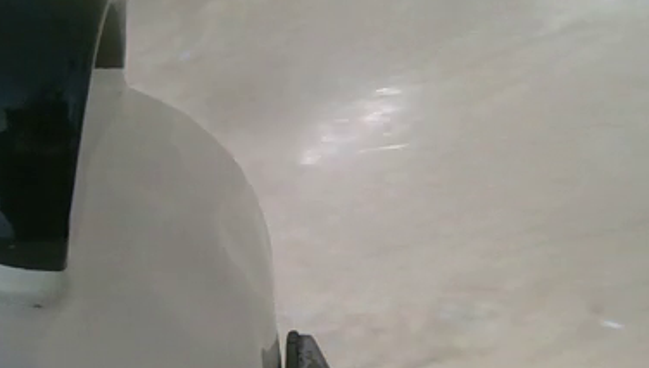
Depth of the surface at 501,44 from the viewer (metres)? approximately 0.253 metres
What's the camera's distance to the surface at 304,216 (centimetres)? approximately 29.1 centimetres
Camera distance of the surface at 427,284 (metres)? approximately 0.307 metres
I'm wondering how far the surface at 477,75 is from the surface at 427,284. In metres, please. approximately 0.093 metres
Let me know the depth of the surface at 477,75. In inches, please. approximately 10.2 inches
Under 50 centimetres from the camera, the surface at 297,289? yes
